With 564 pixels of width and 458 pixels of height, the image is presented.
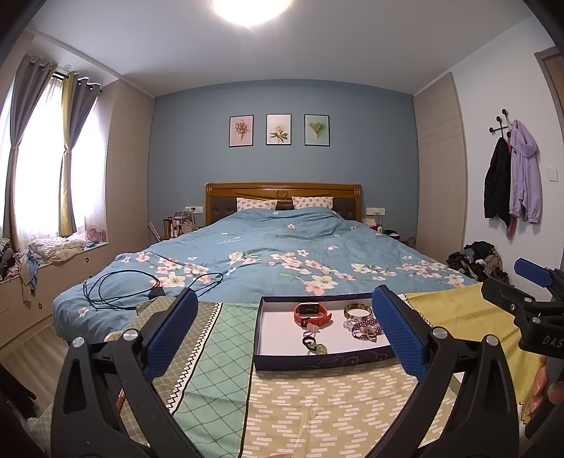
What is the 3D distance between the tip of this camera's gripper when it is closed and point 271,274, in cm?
61.9

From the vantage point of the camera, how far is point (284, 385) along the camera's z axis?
0.231 m

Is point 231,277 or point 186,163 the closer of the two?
point 231,277

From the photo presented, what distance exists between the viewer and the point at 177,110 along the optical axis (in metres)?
2.363

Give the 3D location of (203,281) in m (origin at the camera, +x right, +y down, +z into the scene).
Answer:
(-0.329, 0.220, 0.821)

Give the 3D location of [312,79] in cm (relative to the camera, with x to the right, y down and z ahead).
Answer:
(34.7, -185.7, 226.0)

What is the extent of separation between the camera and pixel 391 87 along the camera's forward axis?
85.83 inches

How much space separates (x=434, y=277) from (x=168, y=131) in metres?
3.139

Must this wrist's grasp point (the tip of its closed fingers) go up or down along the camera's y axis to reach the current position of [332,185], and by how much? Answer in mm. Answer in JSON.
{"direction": "up", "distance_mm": 508}

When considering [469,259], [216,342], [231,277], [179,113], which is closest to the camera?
[216,342]

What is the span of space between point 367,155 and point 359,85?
38.68 inches

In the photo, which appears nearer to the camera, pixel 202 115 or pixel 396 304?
pixel 396 304

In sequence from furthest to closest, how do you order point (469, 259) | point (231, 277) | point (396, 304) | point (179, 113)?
1. point (179, 113)
2. point (469, 259)
3. point (231, 277)
4. point (396, 304)

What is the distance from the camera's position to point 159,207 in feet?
8.394

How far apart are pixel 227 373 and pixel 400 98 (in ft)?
10.633

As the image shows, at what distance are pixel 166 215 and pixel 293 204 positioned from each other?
1673mm

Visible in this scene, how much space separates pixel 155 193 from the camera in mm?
2534

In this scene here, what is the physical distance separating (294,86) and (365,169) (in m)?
1.366

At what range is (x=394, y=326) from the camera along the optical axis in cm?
8.2

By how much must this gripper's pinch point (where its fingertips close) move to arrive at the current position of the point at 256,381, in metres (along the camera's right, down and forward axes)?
(-0.037, 0.172, 0.105)

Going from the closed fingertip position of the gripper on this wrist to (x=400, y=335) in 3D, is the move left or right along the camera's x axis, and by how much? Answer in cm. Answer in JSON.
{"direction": "right", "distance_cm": 5.0}

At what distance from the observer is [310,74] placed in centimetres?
215.4

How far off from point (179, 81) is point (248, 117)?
3.522 ft

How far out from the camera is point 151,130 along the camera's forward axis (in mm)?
2406

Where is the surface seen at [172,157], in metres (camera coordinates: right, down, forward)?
(-1.459, -0.909, 2.460)

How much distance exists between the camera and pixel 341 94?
2.285 m
